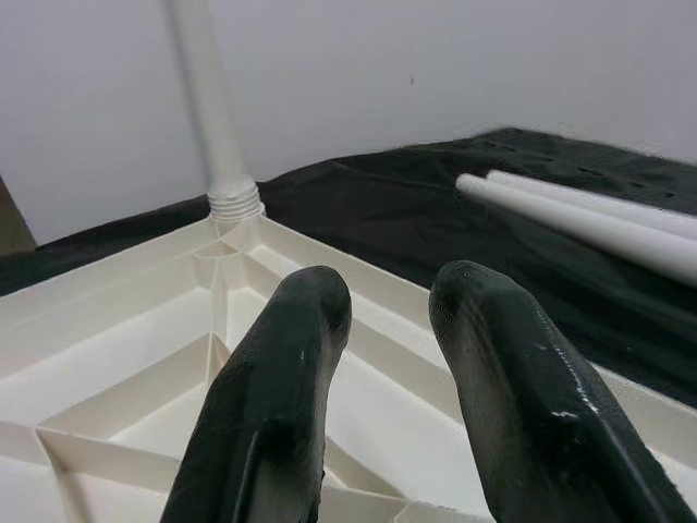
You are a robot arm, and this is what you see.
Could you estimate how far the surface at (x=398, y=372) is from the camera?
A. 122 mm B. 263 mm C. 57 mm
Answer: B
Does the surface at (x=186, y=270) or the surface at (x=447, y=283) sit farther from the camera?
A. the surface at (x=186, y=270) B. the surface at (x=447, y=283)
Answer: A
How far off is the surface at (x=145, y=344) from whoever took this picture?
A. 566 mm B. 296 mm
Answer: B
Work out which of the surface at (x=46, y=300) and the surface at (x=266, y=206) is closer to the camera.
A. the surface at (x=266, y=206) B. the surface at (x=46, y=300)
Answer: B
